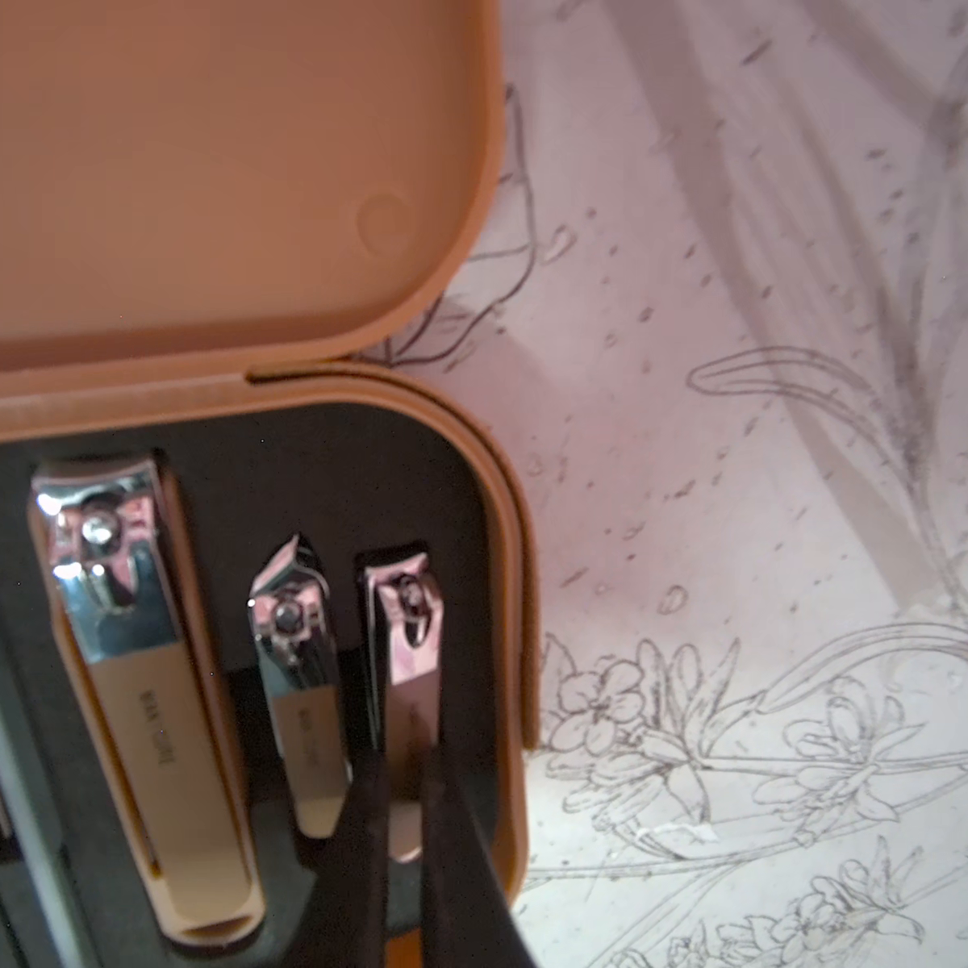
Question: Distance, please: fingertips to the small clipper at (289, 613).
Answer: The gap is 0.037 m.

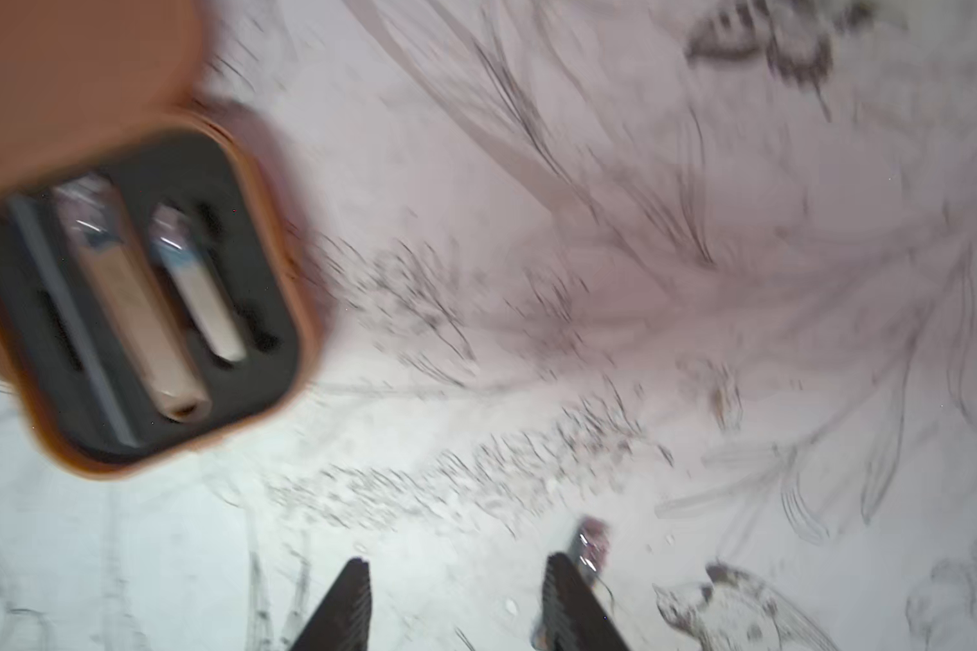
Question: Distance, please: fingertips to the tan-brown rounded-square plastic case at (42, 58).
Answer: The gap is 0.224 m.

